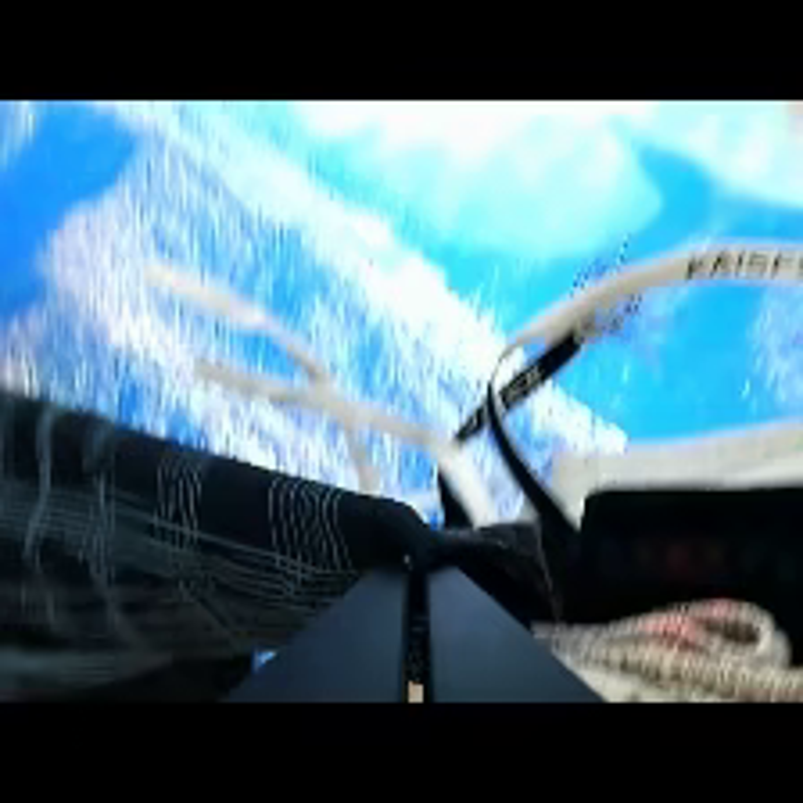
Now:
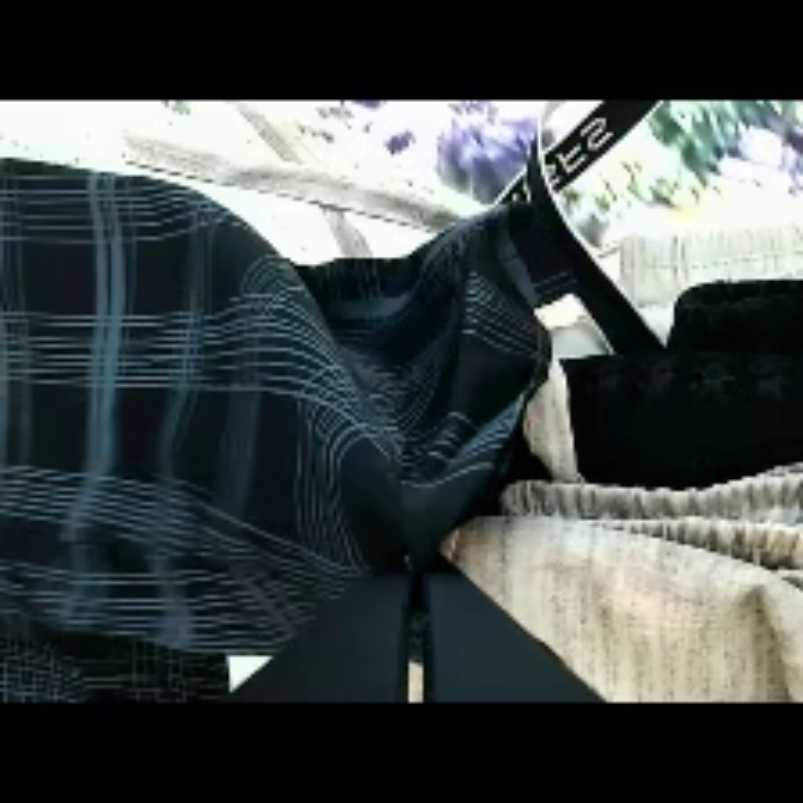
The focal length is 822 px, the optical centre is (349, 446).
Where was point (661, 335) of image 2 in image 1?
[577, 517]
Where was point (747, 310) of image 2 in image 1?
[631, 500]
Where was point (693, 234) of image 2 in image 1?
[597, 449]
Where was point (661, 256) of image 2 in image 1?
[576, 462]
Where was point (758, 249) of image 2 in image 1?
[641, 461]
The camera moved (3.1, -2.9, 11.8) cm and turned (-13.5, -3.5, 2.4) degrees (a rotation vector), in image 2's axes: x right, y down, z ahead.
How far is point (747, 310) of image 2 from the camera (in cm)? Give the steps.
Same point in image 1: (631, 500)
Lens distortion: small
Without the rotation = (631, 500) rotated by (13.5, 3.5, -2.4) degrees = (691, 290)
Disparity in x = 691 - 747 = -56 px
Pixels from centre = 691 - 349 = 342 px
Depth = (focal length × move right - pixels from centre × move ahead) / disparity = (822 × 3.1 - 342 × 11.8) / (-56) = (2548.2 - 4035.6) / (-56) = -1487.4 / (-56) = 26.6 cm
